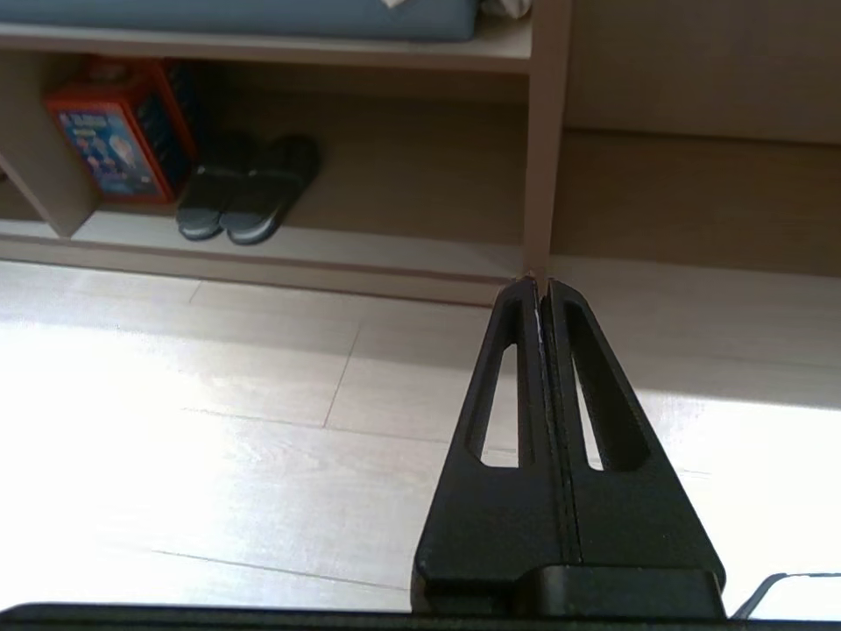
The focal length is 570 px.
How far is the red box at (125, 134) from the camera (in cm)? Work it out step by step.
Physical span ≈ 16.4 cm
Edges: (84, 162), (166, 108)
Span in the image = √((166 − 84)² + (162 − 108)²) = 98 px
Distance = focal length × physical span ÷ span in the image = 570 × 16.4 ÷ 98 = 95.4 cm
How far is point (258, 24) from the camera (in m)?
0.66
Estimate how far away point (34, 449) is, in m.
0.81
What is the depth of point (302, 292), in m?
0.98
